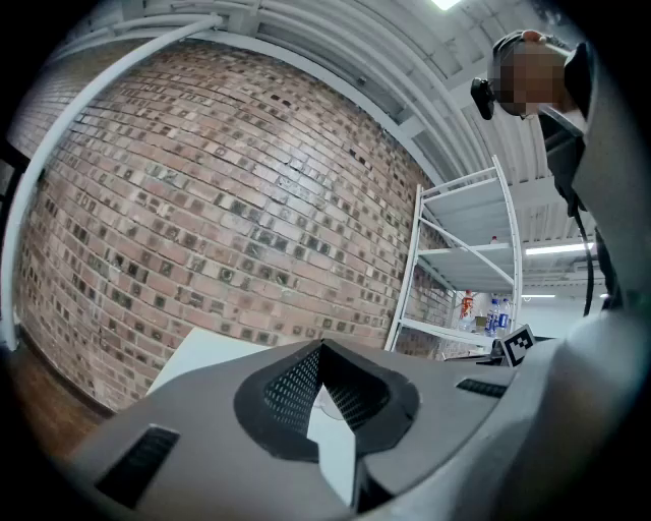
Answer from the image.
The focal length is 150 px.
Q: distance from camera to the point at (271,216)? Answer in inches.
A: 23.0 in
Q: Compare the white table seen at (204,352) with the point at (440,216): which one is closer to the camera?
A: the white table seen at (204,352)
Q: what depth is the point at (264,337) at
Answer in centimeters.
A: 54.3 cm
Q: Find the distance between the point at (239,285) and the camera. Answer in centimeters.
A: 51.6 cm
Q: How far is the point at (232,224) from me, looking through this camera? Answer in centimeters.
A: 51.5 cm
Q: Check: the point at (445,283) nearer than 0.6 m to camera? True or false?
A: false
